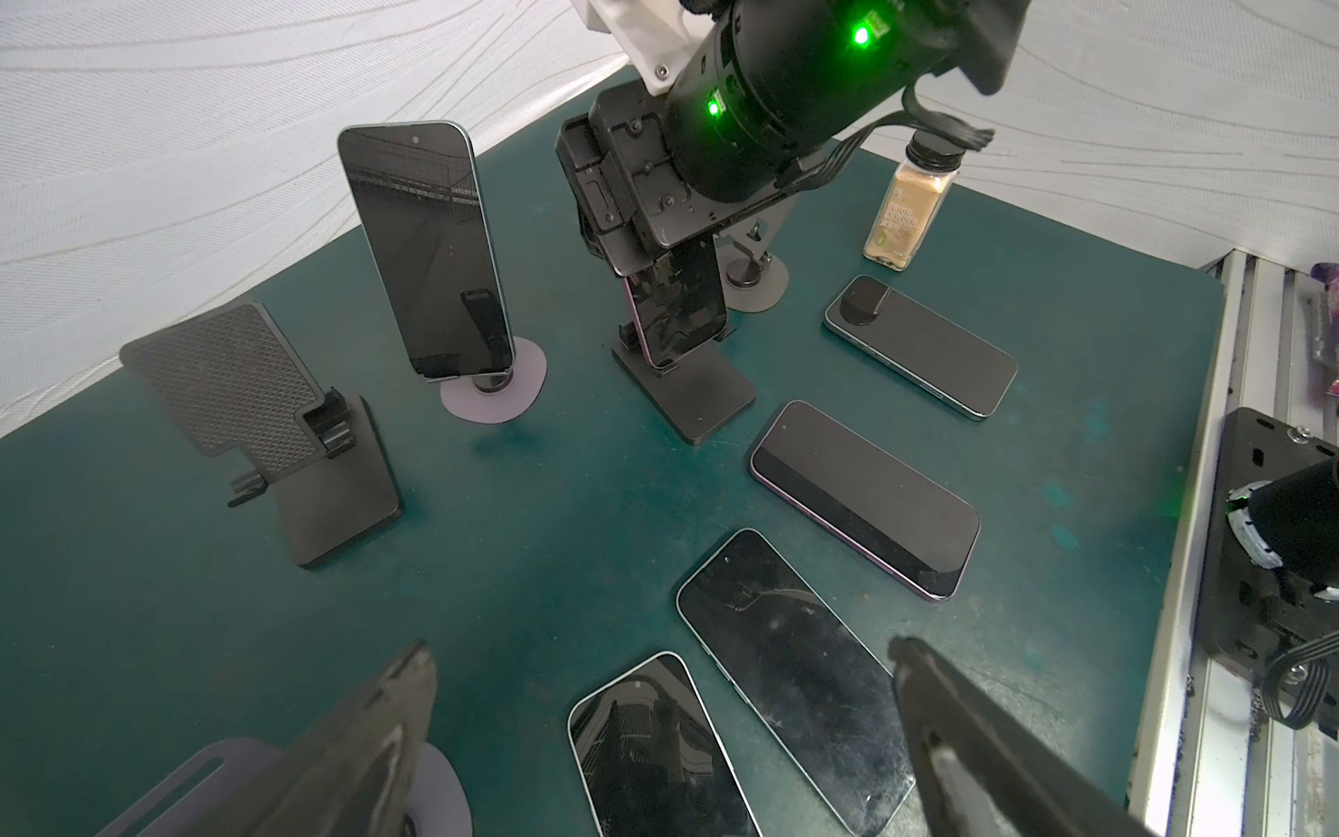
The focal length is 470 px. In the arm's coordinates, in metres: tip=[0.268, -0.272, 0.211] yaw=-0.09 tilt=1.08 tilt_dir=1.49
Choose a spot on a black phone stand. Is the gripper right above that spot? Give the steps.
Black phone stand: pixel (694, 394)
Where the gripper would land: (662, 723)
Offset right in the image ≈ 0.028 m
Offset up in the image ≈ 0.204 m
Image right, in the arm's axes = (cos(yaw), sin(yaw)) = (cos(-0.09), sin(-0.09)) = (0.996, -0.090)
Image up, in the arm's axes = (-sin(yaw), cos(yaw)) = (0.090, 0.996)
Move = offset right × image right + offset up × image up = 0.028 × (0.996, -0.090) + 0.204 × (0.090, 0.996) = (0.046, 0.201) m
Goal = tip + move = (0.268, -0.272) + (0.046, 0.201) = (0.314, -0.071) m
Length of the move = √(0.046² + 0.201²) = 0.206 m
Lined up (within 0.02 m)? 0.206 ≥ 0.02, so no
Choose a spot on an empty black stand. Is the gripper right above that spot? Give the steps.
Empty black stand: pixel (238, 391)
Where the gripper would land: (662, 723)
Offset right in the image ≈ -0.241 m
Offset up in the image ≈ 0.148 m
Image right, in the arm's axes = (cos(yaw), sin(yaw)) = (cos(-0.09), sin(-0.09)) = (0.996, -0.090)
Image up, in the arm's axes = (-sin(yaw), cos(yaw)) = (0.090, 0.996)
Move = offset right × image right + offset up × image up = -0.241 × (0.996, -0.090) + 0.148 × (0.090, 0.996) = (-0.227, 0.169) m
Goal = tip + move = (0.268, -0.272) + (-0.227, 0.169) = (0.041, -0.103) m
Length of the move = √((-0.227)² + 0.169²) = 0.283 m
Lined up (within 0.02 m)? 0.283 ≥ 0.02, so no
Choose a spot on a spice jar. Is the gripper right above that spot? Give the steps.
Spice jar: pixel (911, 209)
Where the gripper would land: (662, 723)
Offset right in the image ≈ 0.216 m
Offset up in the image ≈ 0.341 m
Image right, in the arm's axes = (cos(yaw), sin(yaw)) = (cos(-0.09), sin(-0.09)) = (0.996, -0.090)
Image up, in the arm's axes = (-sin(yaw), cos(yaw)) = (0.090, 0.996)
Move = offset right × image right + offset up × image up = 0.216 × (0.996, -0.090) + 0.341 × (0.090, 0.996) = (0.246, 0.320) m
Goal = tip + move = (0.268, -0.272) + (0.246, 0.320) = (0.514, 0.048) m
Length of the move = √(0.246² + 0.320²) = 0.404 m
Lined up (within 0.02 m)? 0.404 ≥ 0.02, so no
